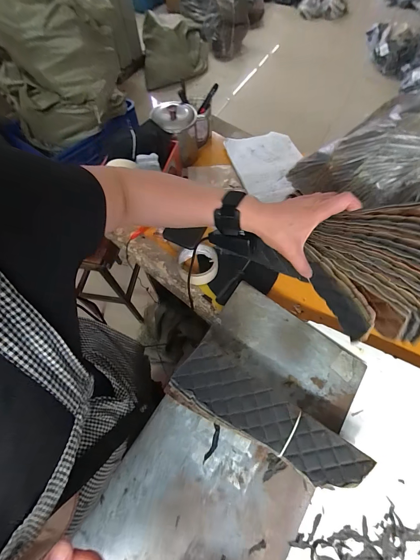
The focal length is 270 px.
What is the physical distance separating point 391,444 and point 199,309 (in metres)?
0.386

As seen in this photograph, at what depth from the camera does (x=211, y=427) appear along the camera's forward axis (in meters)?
0.418

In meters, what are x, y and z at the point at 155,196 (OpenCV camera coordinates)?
(-0.074, -0.114, 0.366)

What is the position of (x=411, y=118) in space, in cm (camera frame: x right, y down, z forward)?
(35.8, -28.8, 48.1)

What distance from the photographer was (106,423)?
13.27 inches

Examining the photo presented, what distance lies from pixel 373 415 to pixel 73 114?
1.559 metres

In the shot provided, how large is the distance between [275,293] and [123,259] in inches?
43.14

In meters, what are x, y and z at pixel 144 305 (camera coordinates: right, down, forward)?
(-0.310, 0.122, 1.289)

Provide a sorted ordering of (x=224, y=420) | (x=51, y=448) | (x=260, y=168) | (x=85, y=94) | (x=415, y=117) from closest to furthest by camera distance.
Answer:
(x=51, y=448) → (x=224, y=420) → (x=415, y=117) → (x=260, y=168) → (x=85, y=94)

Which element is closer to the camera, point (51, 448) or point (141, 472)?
point (51, 448)

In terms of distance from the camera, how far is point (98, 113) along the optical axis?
1.228 m

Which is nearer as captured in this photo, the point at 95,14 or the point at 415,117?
the point at 415,117

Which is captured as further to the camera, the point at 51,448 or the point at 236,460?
the point at 236,460

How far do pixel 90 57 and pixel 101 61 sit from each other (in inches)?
1.73

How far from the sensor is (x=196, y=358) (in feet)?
1.339

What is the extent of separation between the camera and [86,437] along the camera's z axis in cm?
30.8

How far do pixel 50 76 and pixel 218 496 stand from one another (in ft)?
4.973

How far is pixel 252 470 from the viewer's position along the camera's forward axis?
39.1 centimetres

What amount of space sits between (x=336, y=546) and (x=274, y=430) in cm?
16.3

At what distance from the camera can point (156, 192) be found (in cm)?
36.3

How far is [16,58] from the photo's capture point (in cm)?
110.1

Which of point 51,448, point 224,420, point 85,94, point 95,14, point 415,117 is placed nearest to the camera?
point 51,448

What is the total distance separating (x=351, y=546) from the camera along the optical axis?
0.352 metres
